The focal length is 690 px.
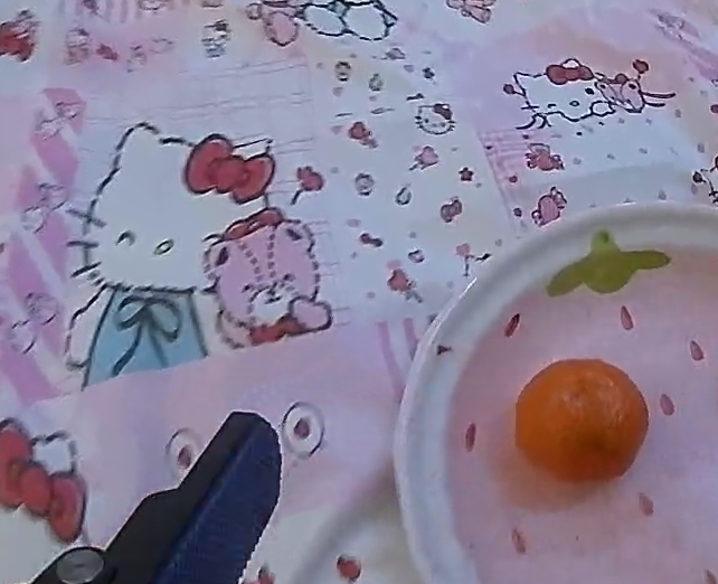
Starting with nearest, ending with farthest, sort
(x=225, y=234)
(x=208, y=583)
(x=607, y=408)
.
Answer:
(x=208, y=583)
(x=607, y=408)
(x=225, y=234)

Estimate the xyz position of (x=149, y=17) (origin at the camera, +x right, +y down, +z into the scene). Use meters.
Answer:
(-0.125, -0.149, 0.357)

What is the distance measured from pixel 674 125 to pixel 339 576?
0.24 metres

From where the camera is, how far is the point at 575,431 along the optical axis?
0.674ft

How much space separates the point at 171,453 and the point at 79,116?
7.01 inches

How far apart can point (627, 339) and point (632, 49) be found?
0.525ft

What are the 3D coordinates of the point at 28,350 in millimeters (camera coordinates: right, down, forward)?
(-132, 24, 249)

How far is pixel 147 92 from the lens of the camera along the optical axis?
330 millimetres

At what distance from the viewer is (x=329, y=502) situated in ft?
0.73

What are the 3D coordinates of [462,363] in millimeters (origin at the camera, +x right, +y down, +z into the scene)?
(35, 25, 236)

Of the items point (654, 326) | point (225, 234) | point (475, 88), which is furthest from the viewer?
point (475, 88)

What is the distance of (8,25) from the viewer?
331 mm

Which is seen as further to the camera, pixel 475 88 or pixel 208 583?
pixel 475 88

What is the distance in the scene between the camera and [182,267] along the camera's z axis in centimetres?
26.5

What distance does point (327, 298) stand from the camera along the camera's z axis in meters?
0.25

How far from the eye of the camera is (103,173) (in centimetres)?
30.4

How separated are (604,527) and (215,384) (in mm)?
144

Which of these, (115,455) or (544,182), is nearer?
(115,455)

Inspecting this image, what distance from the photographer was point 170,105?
32.5 centimetres

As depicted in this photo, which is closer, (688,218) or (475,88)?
(688,218)

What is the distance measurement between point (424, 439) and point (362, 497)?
29mm

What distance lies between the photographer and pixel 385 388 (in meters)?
0.23
